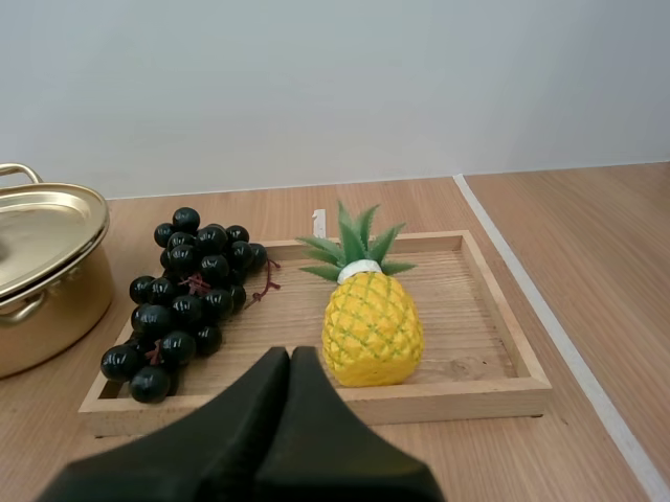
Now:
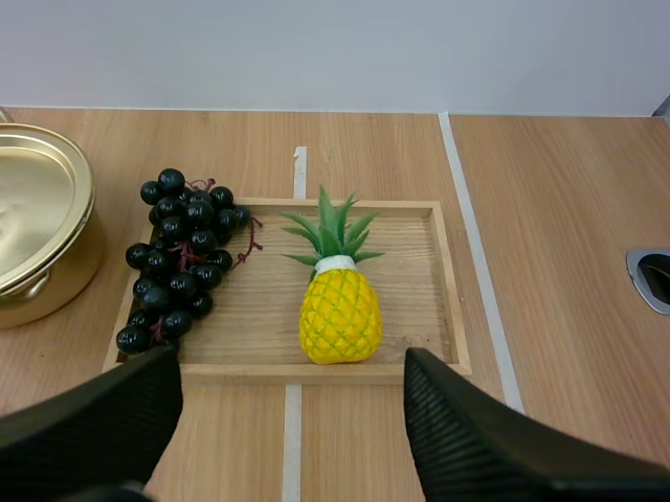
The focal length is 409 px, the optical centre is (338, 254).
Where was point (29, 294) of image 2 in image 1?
[16, 317]
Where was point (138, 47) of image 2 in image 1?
[169, 134]
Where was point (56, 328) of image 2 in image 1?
[38, 381]
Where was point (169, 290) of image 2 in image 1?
[171, 310]
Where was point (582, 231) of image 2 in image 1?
[637, 252]
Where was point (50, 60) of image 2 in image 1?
[91, 154]
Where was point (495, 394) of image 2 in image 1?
[592, 424]
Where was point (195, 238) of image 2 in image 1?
[205, 263]
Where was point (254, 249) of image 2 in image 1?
[271, 288]
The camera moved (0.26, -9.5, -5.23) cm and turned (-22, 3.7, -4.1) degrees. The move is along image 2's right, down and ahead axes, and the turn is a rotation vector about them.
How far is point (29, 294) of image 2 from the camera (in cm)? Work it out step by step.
Match in image 1: (16, 317)
Lens distortion: small
Corrected for the turn = (16, 317) rotated by (22, -3.7, 4.1) degrees = (-37, 130)
Disparity in y = 130 - 294 = -164 px
Pixels from centre = 130 - 254 = -124 px
Depth = (focal length × move down - pixels from centre × move ahead) / disparity = (409 × (-9.5) - (-124) × (-5.23)) / (-164) = (-3885.5 - 648.52) / (-164) = -4534.02 / (-164) = 27.6 cm
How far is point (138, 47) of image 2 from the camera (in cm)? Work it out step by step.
Match in image 1: (169, 134)
Lens distortion: small
Corrected for the turn = (169, 134) rotated by (22, -3.7, 4.1) degrees = (110, -96)
Disparity in y = -96 - 47 = -143 px
Pixels from centre = -96 - 254 = -350 px
Depth = (focal length × move down - pixels from centre × move ahead) / disparity = (409 × (-9.5) - (-350) × (-5.23)) / (-143) = (-3885.5 - 1830.5) / (-143) = -5716 / (-143) = 40.0 cm
